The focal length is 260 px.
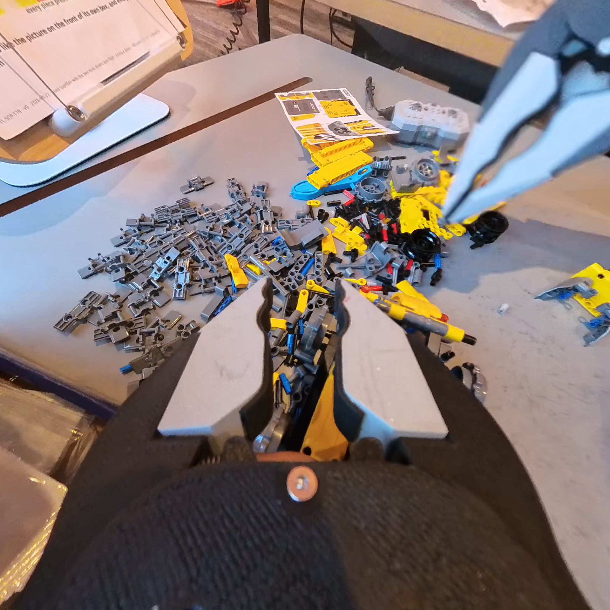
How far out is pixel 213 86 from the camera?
1.385 ft

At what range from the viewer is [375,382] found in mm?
75

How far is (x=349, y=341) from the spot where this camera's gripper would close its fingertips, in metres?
0.070

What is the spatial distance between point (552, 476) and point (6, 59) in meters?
0.511

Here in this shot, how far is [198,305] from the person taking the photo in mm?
226

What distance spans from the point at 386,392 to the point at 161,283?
0.227 metres

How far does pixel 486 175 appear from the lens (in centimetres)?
34.8

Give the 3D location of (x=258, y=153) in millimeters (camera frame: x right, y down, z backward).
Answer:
(-62, -203, -342)

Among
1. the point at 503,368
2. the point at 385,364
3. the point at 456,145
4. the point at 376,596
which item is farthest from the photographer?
the point at 456,145

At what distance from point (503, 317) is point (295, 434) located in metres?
0.217

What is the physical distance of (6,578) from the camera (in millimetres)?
87

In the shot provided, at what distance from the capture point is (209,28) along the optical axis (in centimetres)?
226.8

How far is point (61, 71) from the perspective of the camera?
0.226 meters

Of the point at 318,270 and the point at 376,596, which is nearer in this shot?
the point at 376,596

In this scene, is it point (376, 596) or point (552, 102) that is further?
point (552, 102)

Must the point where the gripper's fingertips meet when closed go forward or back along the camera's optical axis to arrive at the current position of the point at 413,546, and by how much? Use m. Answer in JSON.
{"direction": "back", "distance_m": 0.110}

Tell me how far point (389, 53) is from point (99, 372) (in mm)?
720

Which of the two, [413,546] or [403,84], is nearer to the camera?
[413,546]

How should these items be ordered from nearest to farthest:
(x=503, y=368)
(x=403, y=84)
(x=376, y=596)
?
1. (x=376, y=596)
2. (x=503, y=368)
3. (x=403, y=84)

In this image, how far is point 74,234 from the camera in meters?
0.255

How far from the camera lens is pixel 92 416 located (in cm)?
14.6

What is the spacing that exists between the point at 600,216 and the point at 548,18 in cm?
28.7

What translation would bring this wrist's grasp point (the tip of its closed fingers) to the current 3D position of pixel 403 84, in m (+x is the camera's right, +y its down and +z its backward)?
(0.182, -0.391, -0.320)

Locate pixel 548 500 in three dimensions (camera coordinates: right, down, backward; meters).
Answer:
(0.163, 0.131, -0.171)

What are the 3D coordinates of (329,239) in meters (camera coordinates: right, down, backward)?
(0.026, -0.069, -0.269)

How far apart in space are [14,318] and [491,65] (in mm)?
711

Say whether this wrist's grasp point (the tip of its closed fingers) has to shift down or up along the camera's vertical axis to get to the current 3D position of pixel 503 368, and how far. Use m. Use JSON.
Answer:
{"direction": "down", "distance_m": 0.068}
